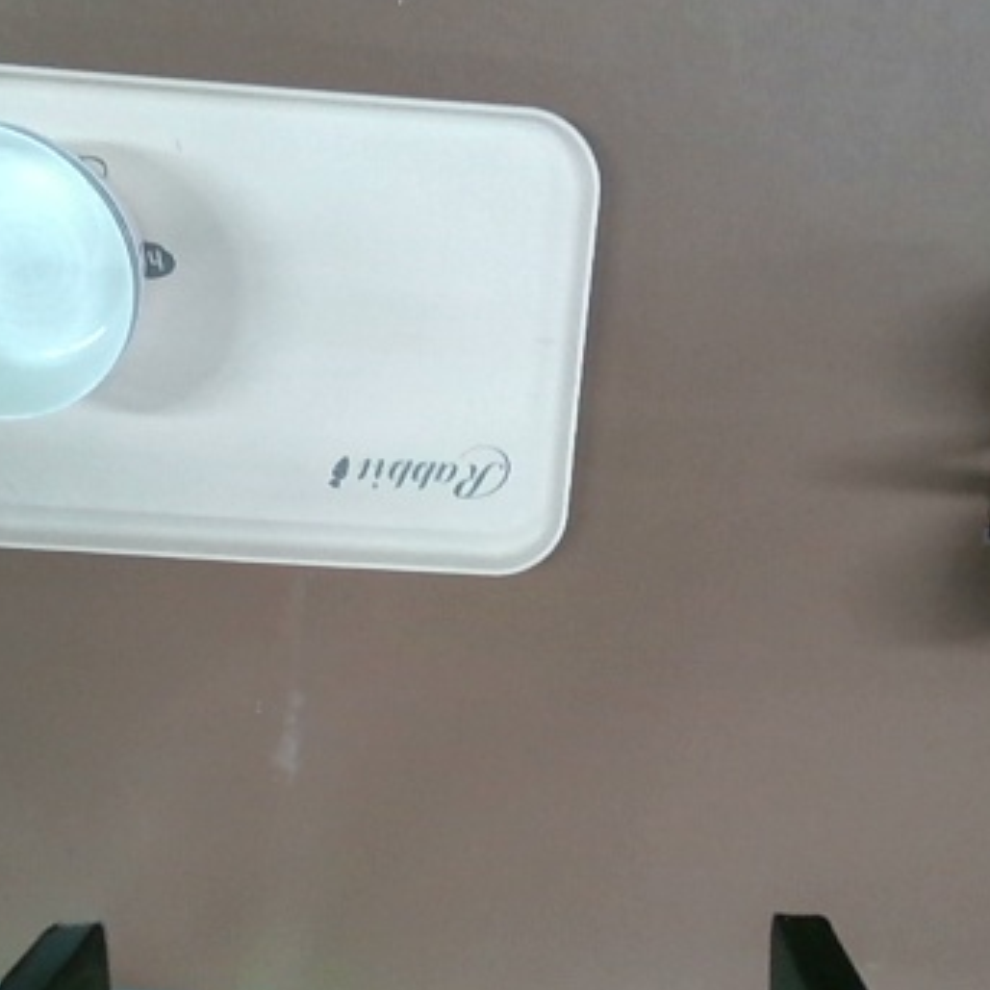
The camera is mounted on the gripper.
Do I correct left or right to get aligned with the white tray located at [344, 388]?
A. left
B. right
A
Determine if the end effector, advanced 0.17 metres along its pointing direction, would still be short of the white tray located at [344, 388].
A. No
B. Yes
B
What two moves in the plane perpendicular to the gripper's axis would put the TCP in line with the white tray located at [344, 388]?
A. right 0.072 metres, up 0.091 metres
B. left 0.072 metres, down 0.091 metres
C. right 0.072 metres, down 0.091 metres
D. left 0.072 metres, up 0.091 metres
D
